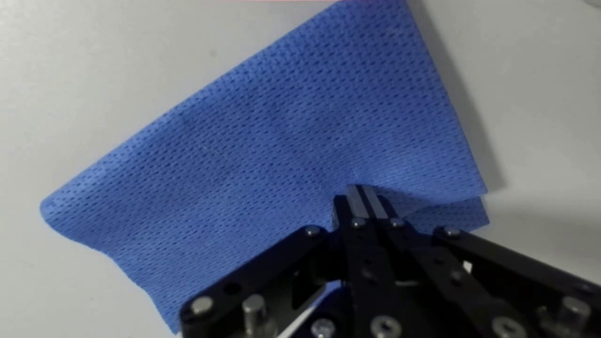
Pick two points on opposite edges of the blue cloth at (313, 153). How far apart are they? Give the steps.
Physical size ≈ 18.4 cm
Opposite edges: (87, 245), (449, 98)
Size in the image = sqrt((449 - 87)^2 + (245 - 98)^2) = 391 px
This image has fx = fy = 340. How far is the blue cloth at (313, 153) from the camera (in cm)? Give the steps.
Depth = focal length * physical size / size in the image = 340 * 18.4 / 391 = 16.0 cm
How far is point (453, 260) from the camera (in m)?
0.102
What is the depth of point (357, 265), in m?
0.098
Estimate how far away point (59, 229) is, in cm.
16.1
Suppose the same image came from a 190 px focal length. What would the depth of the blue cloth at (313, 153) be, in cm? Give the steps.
Depth = focal length * physical size / size in the image = 190 * 18.4 / 391 = 8.9 cm
